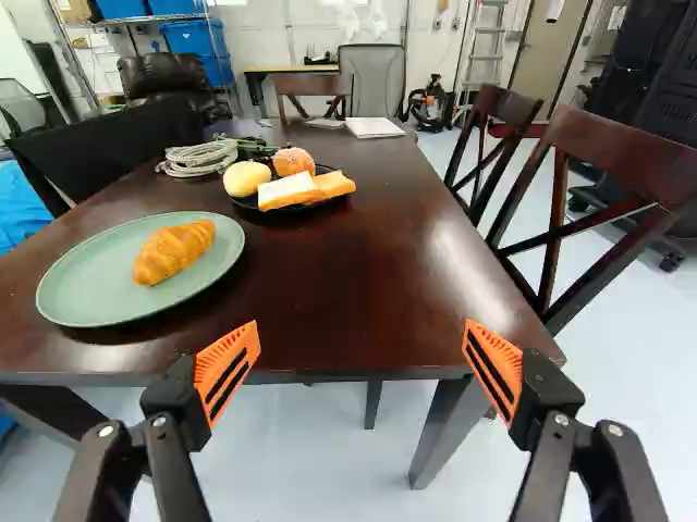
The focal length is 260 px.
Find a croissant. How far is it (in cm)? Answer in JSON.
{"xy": [172, 249], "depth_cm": 33.9}
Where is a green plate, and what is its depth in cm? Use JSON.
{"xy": [88, 290], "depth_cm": 31.4}
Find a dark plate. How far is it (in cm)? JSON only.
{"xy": [251, 203], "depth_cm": 50.4}
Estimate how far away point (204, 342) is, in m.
0.274
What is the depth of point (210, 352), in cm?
13.6
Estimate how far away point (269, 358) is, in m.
0.261
